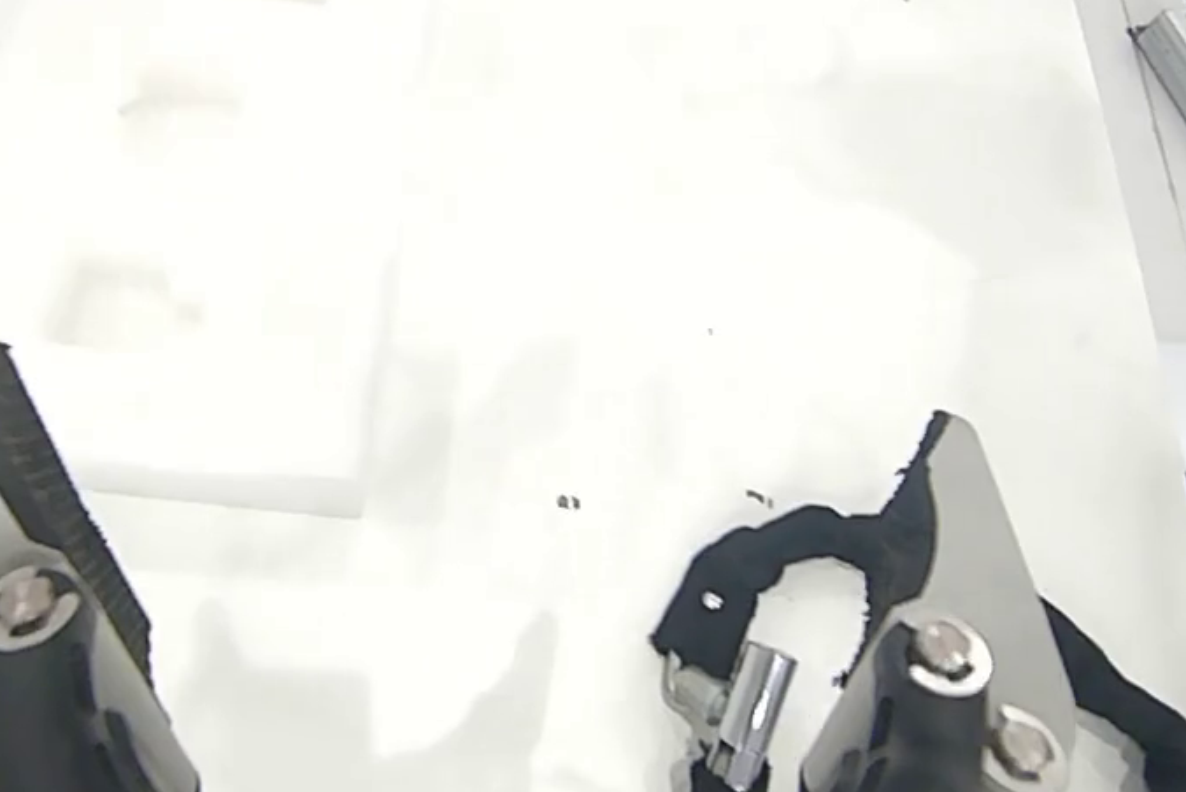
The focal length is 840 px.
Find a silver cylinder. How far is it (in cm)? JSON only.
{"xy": [764, 675], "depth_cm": 28.6}
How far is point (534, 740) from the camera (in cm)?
30.4
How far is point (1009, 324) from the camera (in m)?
0.398
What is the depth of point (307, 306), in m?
0.325
